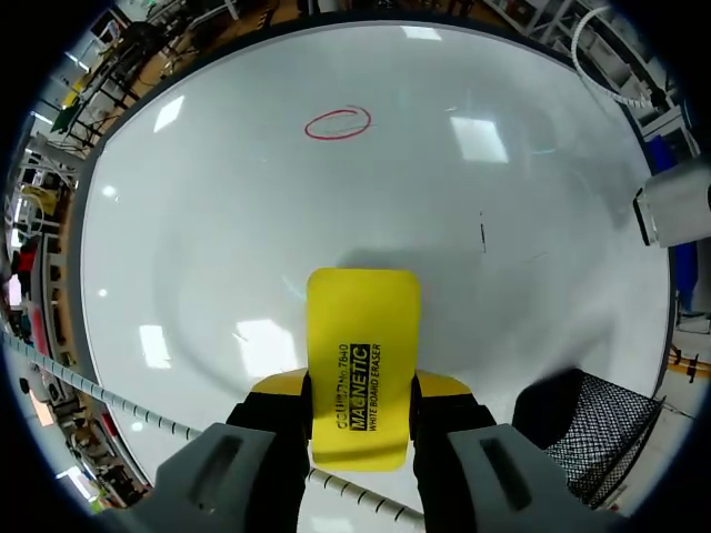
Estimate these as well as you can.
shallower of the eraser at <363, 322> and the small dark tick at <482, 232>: the eraser
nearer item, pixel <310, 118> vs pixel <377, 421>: pixel <377, 421>
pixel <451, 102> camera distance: 12.7 cm
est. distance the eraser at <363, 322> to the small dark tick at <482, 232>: 8.9 cm
